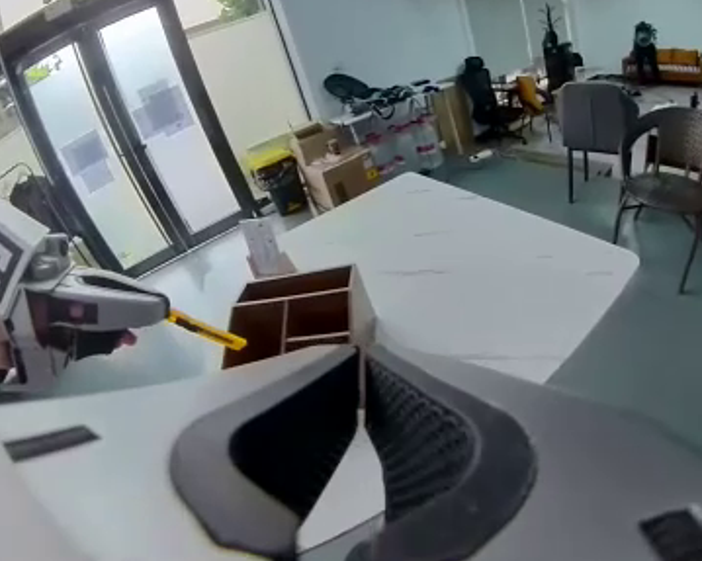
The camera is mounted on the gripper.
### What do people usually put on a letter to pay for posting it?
A postage stamp

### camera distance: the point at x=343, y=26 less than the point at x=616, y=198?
no

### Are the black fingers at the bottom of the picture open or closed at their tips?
Closed

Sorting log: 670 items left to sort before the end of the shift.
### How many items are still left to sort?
670 items

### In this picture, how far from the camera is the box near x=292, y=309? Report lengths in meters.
~0.43 m

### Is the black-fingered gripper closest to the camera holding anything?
No, nothing

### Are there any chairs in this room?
Yes

